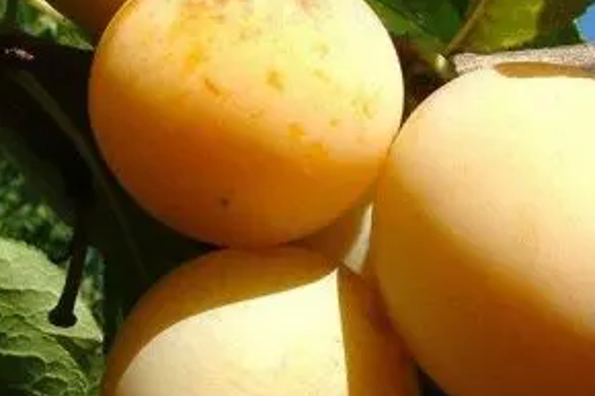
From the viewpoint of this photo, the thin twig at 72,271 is 24.1 cm away.
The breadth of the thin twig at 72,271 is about 0.2 cm.
